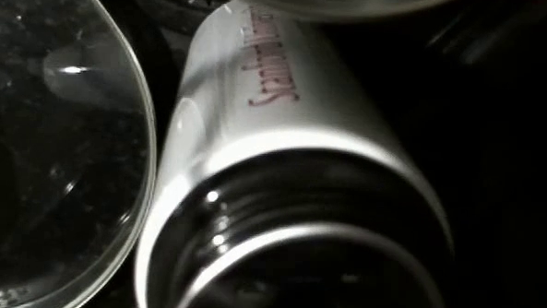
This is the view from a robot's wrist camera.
> What's the distance from my viewpoint to point column 546, row 6, in cm? Leave out the unit.
31.8
> Compute the norm of the vector from point column 546, row 6 to point column 272, row 220. I need it in cm. Leave out the unit.
25.6
> Which one is more distant from the lens: point column 325, row 1 or point column 272, row 220?
point column 325, row 1
> Compute the norm of the vector from point column 325, row 1 to point column 86, row 158. I need it in cm. Leave out the unit.
21.4
> Give me the depth of point column 55, row 191. I need it in cm. Leave out the unit.
34.6
> Give me the range from the camera to point column 30, row 260. I need it in cm. Leave out the unit.
35.9
> what is distance of point column 86, row 158 to the camera
I need it in cm. Leave out the unit.
34.0
> Point column 32, row 297 — depth, in cm? Leave out the unit.
35.9
